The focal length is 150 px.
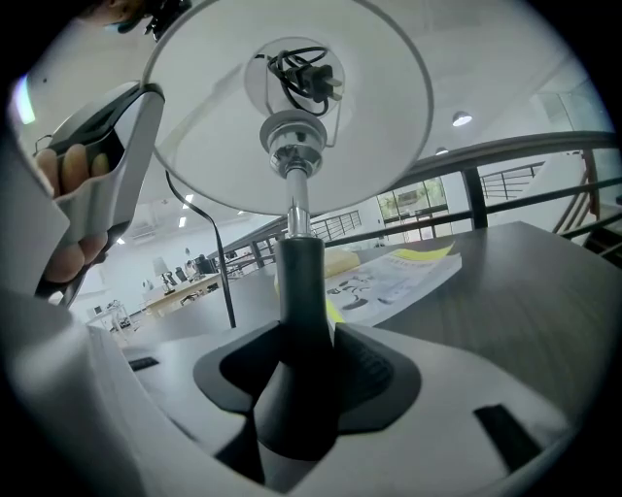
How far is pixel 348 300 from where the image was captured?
233mm

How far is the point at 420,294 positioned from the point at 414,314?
0.038 m

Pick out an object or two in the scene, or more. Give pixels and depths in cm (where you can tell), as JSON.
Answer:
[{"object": "dark stem", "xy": [297, 282]}, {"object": "yellow-edged printed sheet", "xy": [389, 276], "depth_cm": 25.7}]

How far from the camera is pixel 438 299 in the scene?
0.166 meters

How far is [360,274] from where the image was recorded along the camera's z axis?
313mm

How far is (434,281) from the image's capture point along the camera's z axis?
19.1 cm

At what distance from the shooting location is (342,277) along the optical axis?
32.7cm

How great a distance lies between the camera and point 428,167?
0.400m

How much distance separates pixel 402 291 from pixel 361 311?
0.072 meters

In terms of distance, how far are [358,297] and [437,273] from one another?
140 mm

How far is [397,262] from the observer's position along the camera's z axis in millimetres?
297

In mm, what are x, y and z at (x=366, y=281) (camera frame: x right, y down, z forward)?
(106, 66, 269)

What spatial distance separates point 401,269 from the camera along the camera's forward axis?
261 mm

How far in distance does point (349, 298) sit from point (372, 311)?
0.055 m

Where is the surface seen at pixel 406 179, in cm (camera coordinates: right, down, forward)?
(35.5, -25.8, 46.4)
